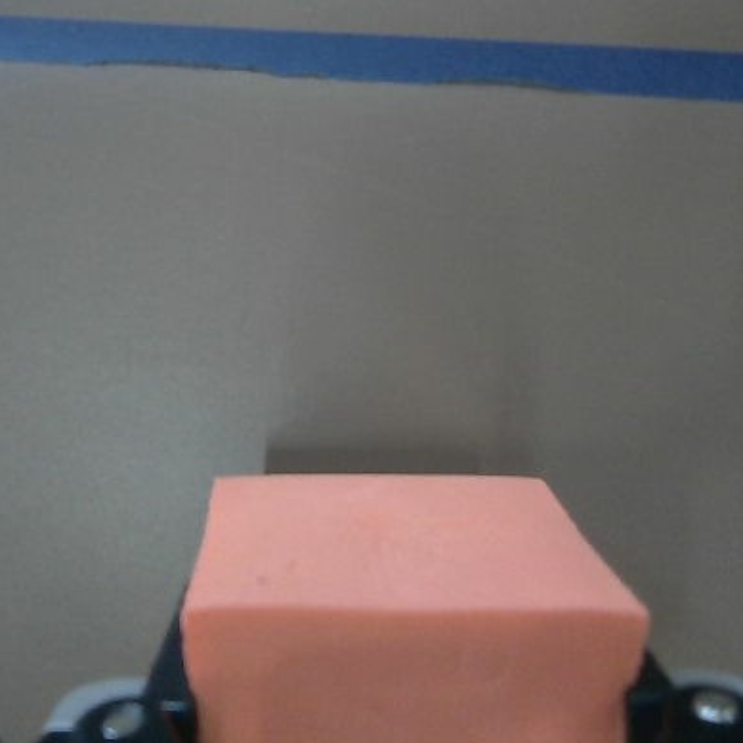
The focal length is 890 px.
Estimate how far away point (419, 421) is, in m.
0.18
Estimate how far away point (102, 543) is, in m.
0.19
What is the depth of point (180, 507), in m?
0.19
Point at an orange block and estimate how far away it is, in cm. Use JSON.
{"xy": [375, 615], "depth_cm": 11.5}
